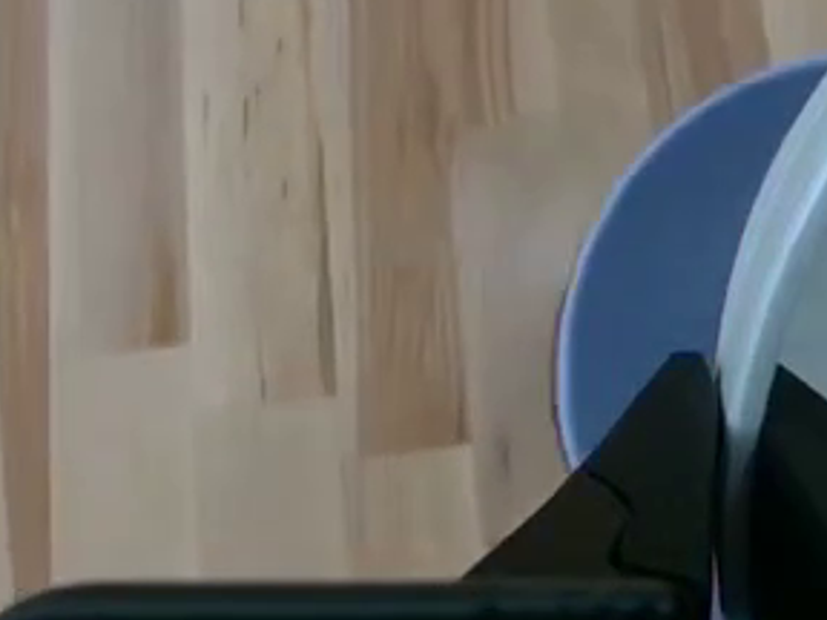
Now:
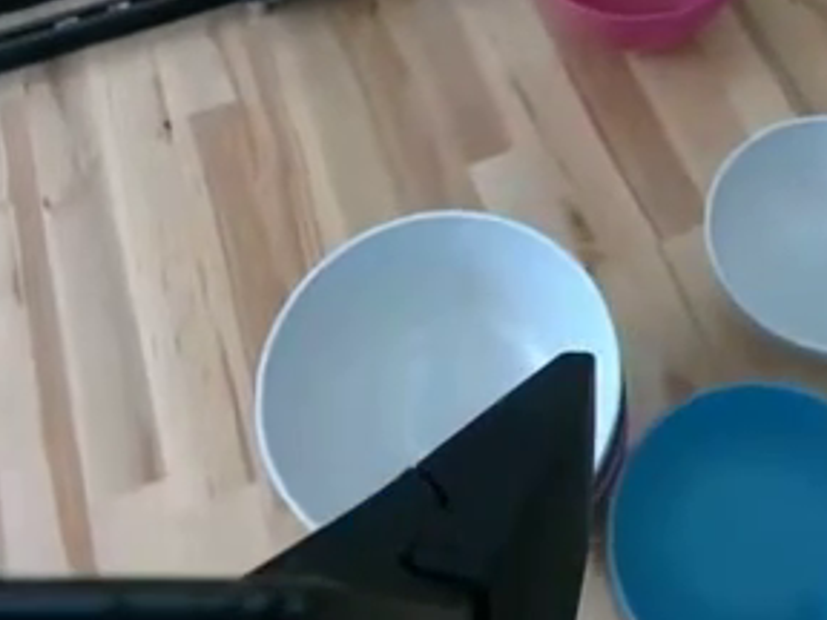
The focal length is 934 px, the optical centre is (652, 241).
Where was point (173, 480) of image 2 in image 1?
[201, 352]
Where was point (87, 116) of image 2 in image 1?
out of view
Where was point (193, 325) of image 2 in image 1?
[277, 97]
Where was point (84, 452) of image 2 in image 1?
[58, 260]
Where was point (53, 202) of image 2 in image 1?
out of view
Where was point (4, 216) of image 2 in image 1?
out of view
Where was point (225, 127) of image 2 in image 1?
out of view
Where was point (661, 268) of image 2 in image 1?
out of view
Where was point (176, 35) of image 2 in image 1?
out of view
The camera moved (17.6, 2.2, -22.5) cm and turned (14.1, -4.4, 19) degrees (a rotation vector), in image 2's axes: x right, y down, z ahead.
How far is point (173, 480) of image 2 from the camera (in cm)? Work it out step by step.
Same point in image 1: (201, 352)
Lens distortion: small
Without the rotation = (201, 352) rotated by (-14.1, 4.4, -19) degrees = (355, 726)
Shift in y = 726 - 480 = 246 px
Pixels from centre = 726 - 241 = 485 px
Depth = (focal length · move down - pixels from centre · move ahead) / shift = (934 · 2.2 - 485 · (-22.5)) / 246 = (2054.8 - (-10912.5)) / 246 = 12967.3 / 246 = 52.7 cm
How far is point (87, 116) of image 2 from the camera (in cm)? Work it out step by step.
Same point in image 1: out of view, so can't triangulate
Estimated depth ≈ 64.7 cm
